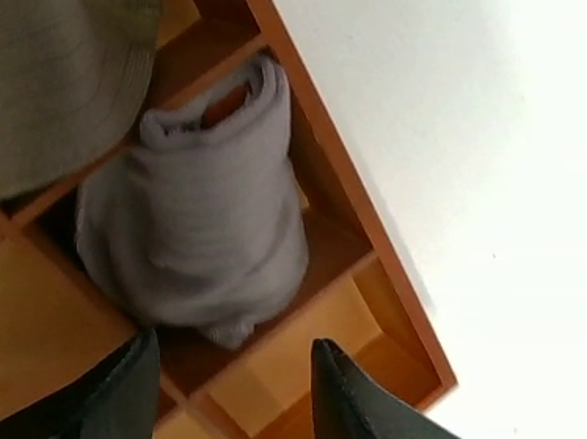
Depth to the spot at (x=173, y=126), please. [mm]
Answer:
157 mm
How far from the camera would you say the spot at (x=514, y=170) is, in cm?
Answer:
29.8 cm
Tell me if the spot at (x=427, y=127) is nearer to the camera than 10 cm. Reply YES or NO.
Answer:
NO
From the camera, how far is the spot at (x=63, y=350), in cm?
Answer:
21.6 cm
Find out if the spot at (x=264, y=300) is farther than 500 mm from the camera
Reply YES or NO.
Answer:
NO
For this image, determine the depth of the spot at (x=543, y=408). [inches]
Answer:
15.6 in
